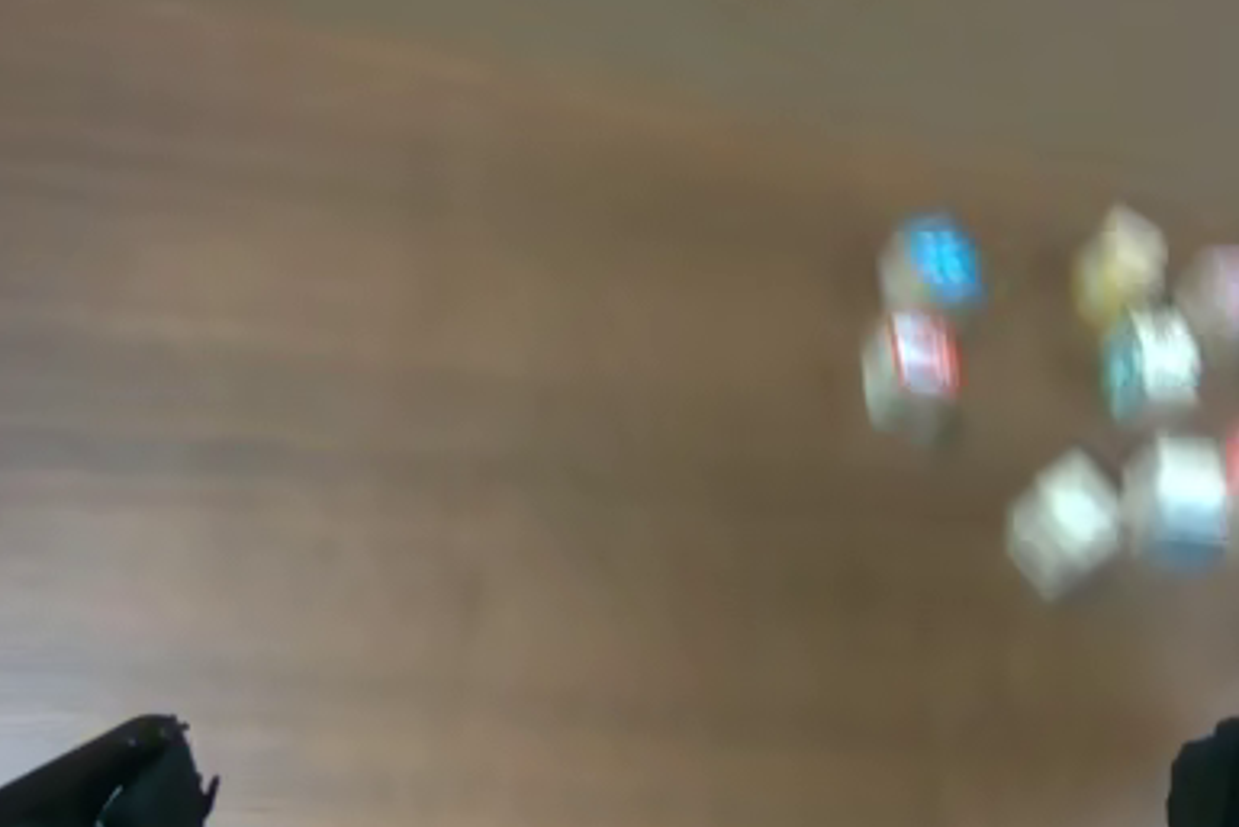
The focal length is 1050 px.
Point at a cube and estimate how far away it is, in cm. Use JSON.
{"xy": [1060, 526], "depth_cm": 40.9}
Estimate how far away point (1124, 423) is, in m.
0.48
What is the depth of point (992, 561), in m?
0.42
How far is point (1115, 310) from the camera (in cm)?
52.6
